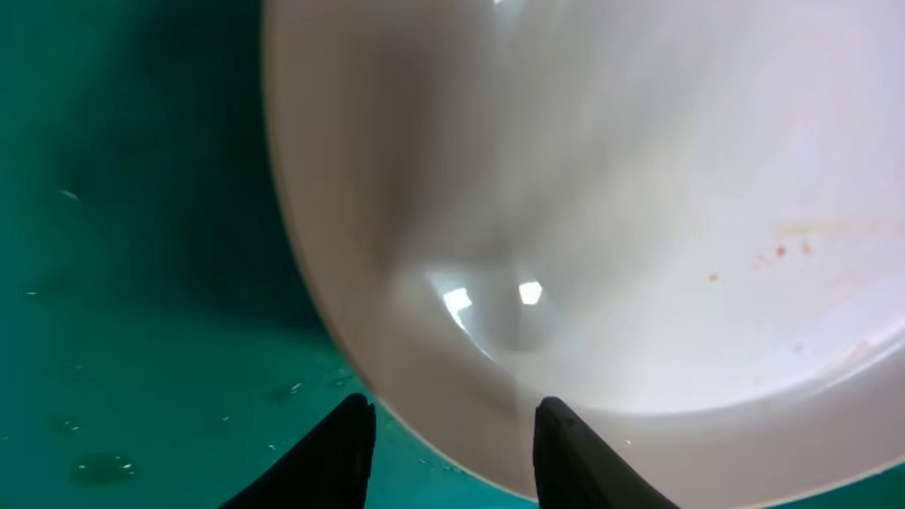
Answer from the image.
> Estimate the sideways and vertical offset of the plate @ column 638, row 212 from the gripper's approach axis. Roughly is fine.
Right: 4 cm, then up: 4 cm.
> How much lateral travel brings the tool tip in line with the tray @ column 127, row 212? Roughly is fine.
Left: 6 cm.
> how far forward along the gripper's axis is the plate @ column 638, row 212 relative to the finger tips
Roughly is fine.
2 cm.
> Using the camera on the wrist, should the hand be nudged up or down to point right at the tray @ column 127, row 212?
Up.
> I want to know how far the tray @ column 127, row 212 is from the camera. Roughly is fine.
8 cm.
